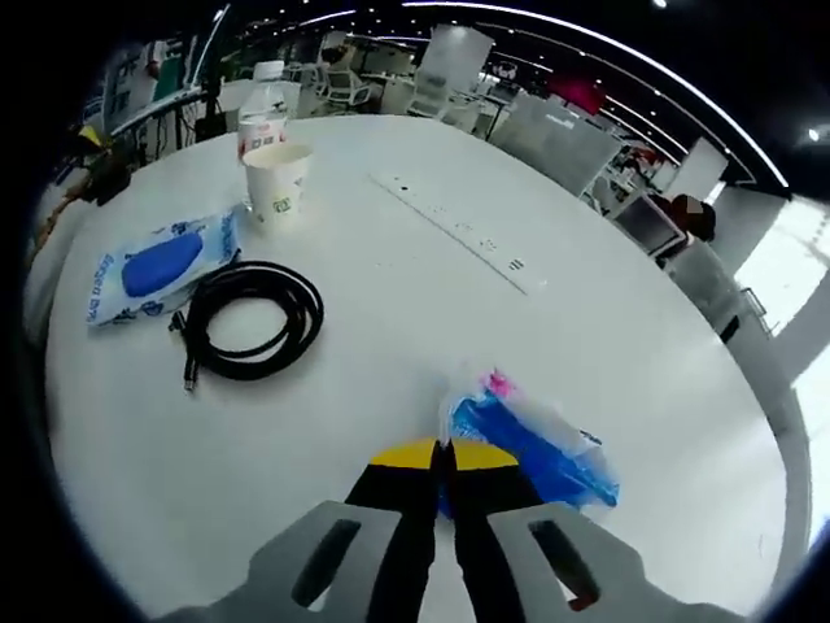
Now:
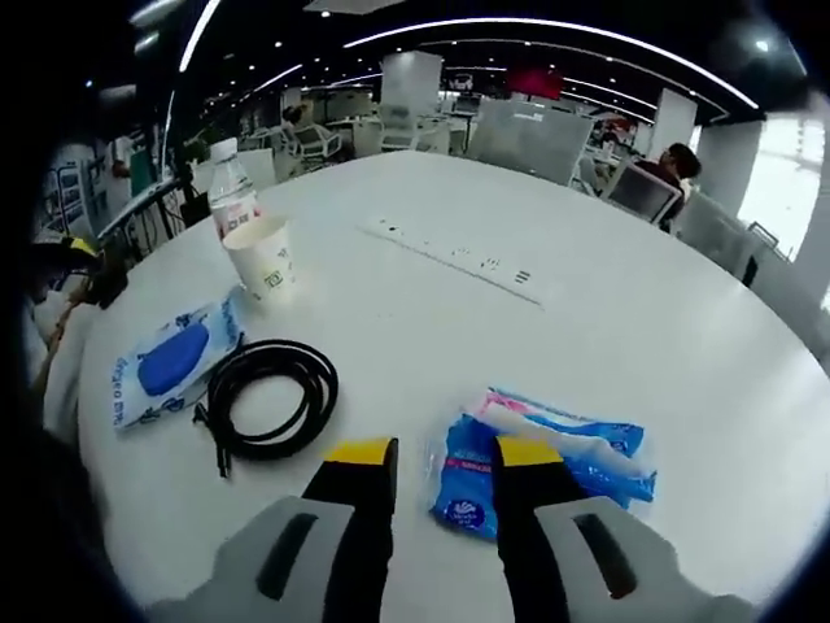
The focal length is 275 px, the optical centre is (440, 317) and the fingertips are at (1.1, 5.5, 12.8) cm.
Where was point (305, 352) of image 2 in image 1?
[297, 281]
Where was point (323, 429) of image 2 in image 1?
[299, 358]
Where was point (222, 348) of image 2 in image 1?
[214, 261]
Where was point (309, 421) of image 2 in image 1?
[286, 348]
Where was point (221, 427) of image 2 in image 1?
[196, 339]
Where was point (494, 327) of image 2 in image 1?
[481, 303]
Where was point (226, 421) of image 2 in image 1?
[203, 333]
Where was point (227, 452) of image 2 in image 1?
[197, 364]
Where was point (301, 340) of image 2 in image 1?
[295, 269]
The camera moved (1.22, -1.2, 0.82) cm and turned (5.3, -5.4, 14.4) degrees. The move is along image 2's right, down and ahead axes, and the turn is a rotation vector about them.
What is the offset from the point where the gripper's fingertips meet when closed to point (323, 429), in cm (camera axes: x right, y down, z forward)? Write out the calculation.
In image 1: (299, 358)
Lens distortion: too large to triangulate
Depth by eye ≈ 17.4 cm
Right of the camera ≈ -8.4 cm
Down from the camera ≈ 8.1 cm
Offset = (right, down, depth) − fingertips = (-8.4, 8.1, 17.4) − (1.1, 5.5, 12.8) = (-9.5, 2.6, 4.6) cm
Is that point where the fingertips would close? no
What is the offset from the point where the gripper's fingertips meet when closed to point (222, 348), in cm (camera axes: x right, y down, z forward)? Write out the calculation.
In image 1: (214, 261)
Lens distortion: too large to triangulate
Depth by eye ≈ 19.9 cm
Right of the camera ≈ -20.7 cm
Down from the camera ≈ 3.0 cm
Offset = (right, down, depth) − fingertips = (-20.7, 3.0, 19.9) − (1.1, 5.5, 12.8) = (-21.8, -2.5, 7.1) cm
Is that point where the fingertips would close? no
